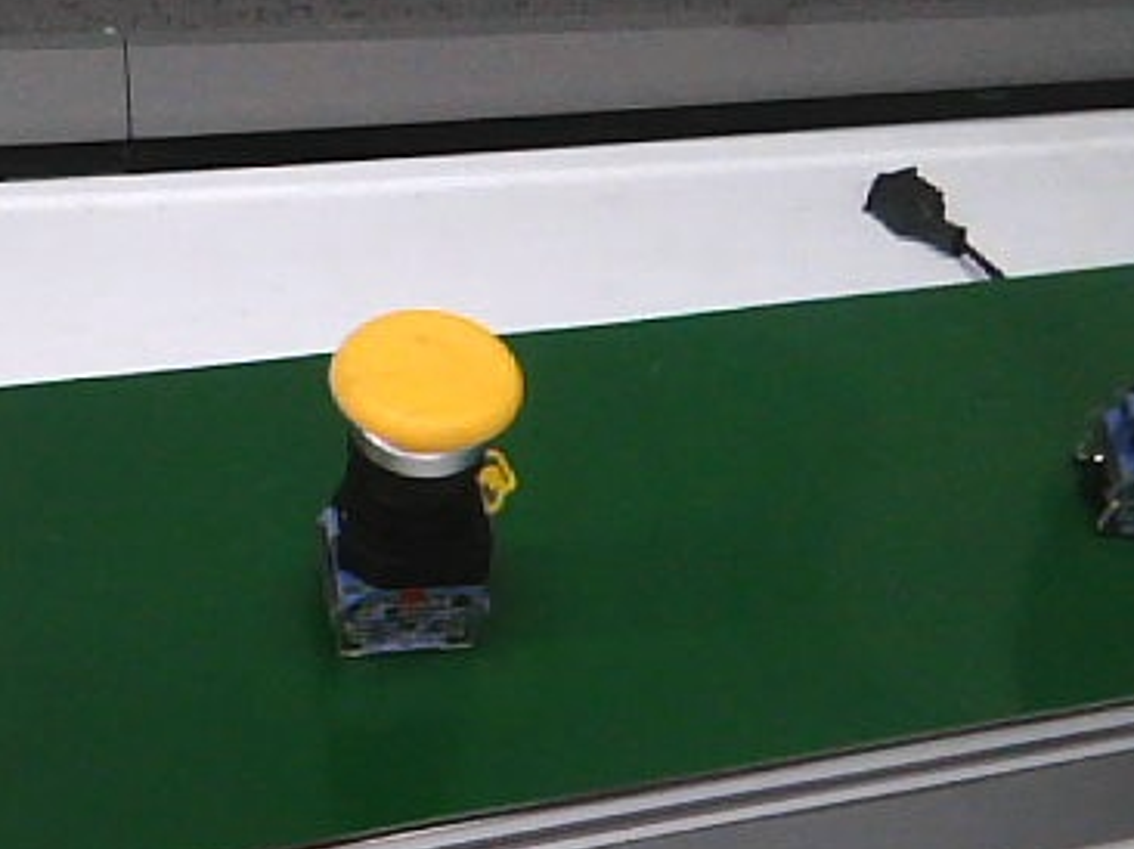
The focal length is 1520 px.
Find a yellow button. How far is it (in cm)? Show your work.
Pixel: (422, 379)
Endpoints: (333, 382), (522, 382)
Size in the image = 522 − 333 = 189 px
Actual size ≈ 3.7 cm
Depth = focal length × actual size / size in the image = 1520 × 3.7 / 189 = 29.8 cm
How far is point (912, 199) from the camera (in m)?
0.570
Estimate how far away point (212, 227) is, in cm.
54.4
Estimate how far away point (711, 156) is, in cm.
59.8
